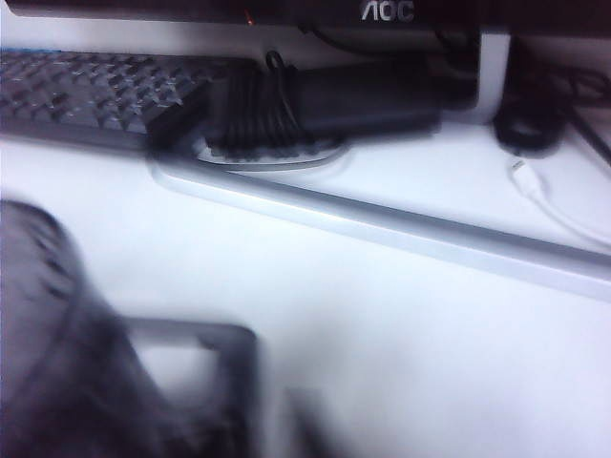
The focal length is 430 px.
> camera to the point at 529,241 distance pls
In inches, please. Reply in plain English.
The point at 529,241 is at a depth of 7.7 in.
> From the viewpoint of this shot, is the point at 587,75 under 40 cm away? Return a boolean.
True
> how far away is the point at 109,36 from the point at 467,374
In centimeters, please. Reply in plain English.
From the point at 467,374 to the point at 109,36 it is 41.2 cm.
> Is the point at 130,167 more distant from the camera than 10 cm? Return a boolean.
True
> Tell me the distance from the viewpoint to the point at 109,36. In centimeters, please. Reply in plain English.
The range from the camera to the point at 109,36 is 40.0 cm.
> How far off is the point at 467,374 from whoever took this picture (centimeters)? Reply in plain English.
In camera coordinates, the point at 467,374 has a depth of 15.7 cm.
